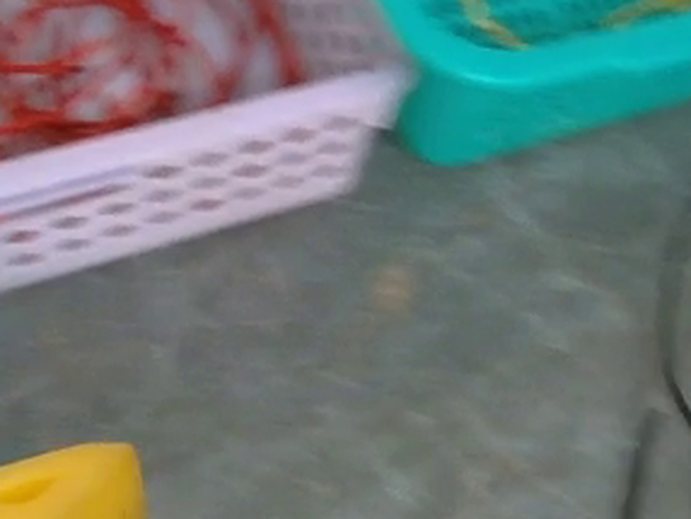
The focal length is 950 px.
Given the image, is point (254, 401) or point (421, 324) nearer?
point (254, 401)

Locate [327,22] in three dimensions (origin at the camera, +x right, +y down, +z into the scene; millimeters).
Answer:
(-7, -86, 340)

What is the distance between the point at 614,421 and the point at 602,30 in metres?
0.182

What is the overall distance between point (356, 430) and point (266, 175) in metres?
0.089

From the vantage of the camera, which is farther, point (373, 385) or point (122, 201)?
point (373, 385)

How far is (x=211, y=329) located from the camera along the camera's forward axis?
1.079 ft

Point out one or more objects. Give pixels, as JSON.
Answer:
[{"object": "black cable", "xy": [675, 302]}]

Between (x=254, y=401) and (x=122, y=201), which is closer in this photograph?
(x=122, y=201)

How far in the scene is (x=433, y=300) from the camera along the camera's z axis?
13.58 inches

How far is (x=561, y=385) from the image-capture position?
33.6 centimetres

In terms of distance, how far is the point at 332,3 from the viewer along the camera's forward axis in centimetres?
33.1

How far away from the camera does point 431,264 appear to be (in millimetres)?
352

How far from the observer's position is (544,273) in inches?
14.02

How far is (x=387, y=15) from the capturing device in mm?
270

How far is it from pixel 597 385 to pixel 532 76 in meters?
0.126

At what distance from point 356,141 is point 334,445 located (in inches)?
3.96

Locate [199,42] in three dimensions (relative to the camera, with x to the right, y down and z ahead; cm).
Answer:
(-5.9, -8.8, 38.2)

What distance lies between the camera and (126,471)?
96 mm
